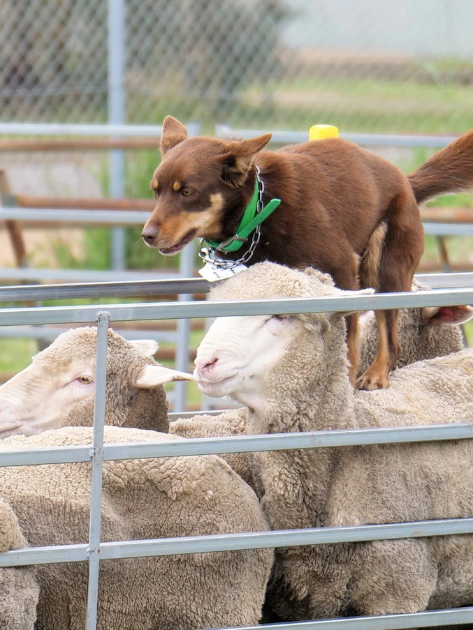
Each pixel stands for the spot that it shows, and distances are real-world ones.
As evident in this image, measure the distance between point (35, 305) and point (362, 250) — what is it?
9975 mm

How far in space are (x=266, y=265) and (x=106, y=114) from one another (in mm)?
14131

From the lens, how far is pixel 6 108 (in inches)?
815

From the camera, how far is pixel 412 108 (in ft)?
68.4

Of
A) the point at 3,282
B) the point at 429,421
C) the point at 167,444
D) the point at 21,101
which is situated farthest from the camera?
the point at 21,101

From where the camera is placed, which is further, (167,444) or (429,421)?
(429,421)

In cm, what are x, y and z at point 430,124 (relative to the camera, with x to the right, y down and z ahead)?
(184, -181, 2101)

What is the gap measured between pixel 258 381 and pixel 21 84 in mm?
15873

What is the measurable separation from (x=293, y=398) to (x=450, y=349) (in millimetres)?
1599

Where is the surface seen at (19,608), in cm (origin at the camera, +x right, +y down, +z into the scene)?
(-46, 62, 468)

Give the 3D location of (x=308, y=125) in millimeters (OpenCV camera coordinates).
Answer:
(652, -1714, 20099)

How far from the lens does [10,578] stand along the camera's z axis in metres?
4.67

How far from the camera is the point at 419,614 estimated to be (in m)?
5.50

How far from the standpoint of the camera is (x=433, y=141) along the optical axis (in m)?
13.4

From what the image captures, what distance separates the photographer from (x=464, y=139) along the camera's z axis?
23.8 feet

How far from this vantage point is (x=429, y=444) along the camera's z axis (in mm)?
5772

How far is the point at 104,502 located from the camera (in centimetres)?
520

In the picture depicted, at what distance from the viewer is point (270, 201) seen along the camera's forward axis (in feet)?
20.5

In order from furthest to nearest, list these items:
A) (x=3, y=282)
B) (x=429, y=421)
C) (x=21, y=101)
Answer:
(x=21, y=101)
(x=3, y=282)
(x=429, y=421)

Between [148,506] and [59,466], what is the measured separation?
24 centimetres

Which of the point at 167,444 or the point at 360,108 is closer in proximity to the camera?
the point at 167,444

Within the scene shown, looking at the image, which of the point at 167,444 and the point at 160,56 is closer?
the point at 167,444

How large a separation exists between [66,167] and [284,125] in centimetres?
205
